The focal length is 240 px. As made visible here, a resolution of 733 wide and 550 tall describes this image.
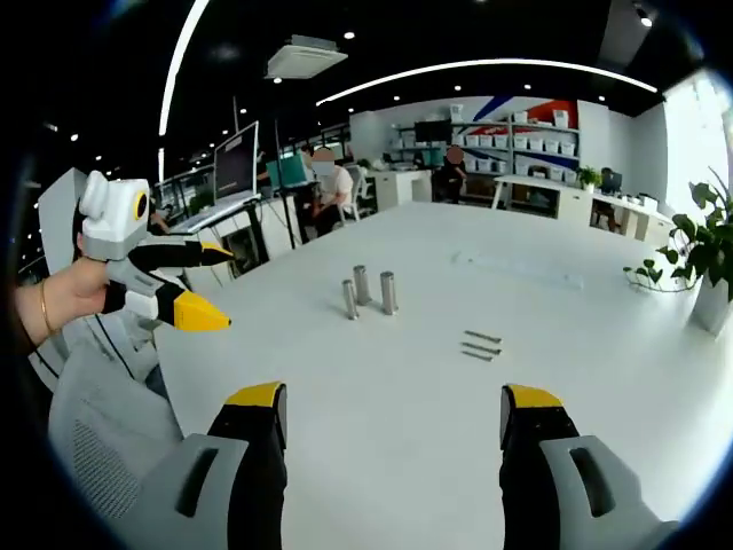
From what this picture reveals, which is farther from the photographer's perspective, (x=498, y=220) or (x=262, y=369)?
(x=498, y=220)

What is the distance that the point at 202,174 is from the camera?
3426mm

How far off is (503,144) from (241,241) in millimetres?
5108

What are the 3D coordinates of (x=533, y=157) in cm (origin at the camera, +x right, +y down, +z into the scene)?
(314.8, -254.2, 384.6)

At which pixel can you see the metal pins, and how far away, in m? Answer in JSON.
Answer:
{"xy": [367, 292], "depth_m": 0.398}

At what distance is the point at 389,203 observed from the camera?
3.598 metres

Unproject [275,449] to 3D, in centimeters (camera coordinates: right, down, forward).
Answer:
(-3.7, 5.9, 6.3)

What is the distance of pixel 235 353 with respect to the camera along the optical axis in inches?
12.17

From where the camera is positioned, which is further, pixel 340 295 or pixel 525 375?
pixel 340 295

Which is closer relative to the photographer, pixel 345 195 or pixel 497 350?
pixel 497 350

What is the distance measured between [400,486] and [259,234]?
3.144 ft

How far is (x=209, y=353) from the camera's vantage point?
306mm

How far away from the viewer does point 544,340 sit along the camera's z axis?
0.274m

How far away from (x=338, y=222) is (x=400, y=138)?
3.966 meters

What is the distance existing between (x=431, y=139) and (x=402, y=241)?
3.779 metres

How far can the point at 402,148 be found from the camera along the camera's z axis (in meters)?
5.194

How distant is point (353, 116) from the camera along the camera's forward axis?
5097 millimetres

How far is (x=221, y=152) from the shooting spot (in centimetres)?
70.0
